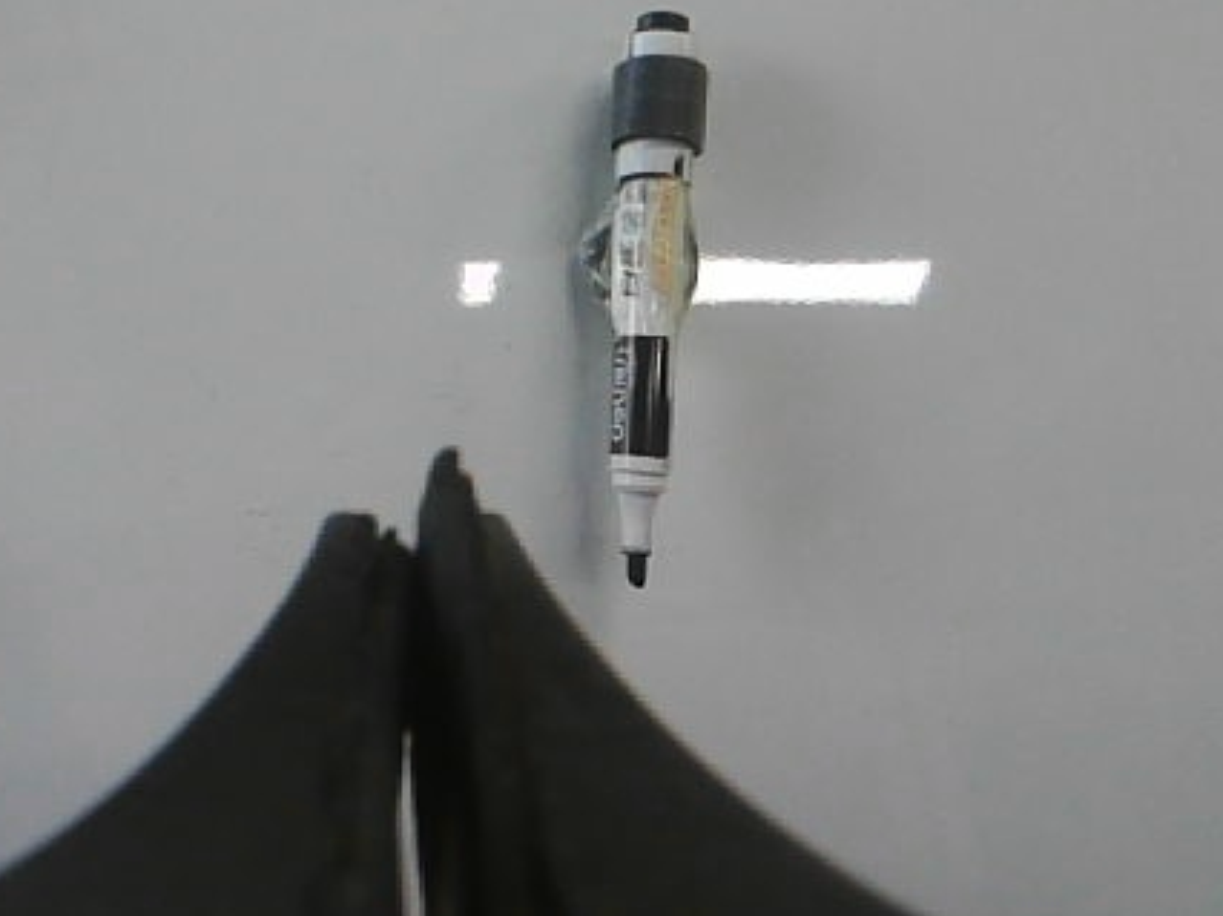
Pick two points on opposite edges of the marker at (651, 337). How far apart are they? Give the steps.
Actual size: about 13.5 cm
Endpoints: (644, 584), (662, 13)
Apparent size = sqrt((662 - 644)^2 + (584 - 13)^2) = 571 px
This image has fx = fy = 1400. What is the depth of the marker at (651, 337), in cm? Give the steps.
Distance from the camera = focal length * actual size / apparent size = 1400 * 13.5 / 571 = 33.1 cm
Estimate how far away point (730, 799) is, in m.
0.077
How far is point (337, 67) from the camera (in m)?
0.361
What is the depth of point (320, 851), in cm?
7.0
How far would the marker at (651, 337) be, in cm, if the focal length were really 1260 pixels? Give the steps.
Distance from the camera = focal length * actual size / apparent size = 1260 * 13.5 / 571 = 29.8 cm
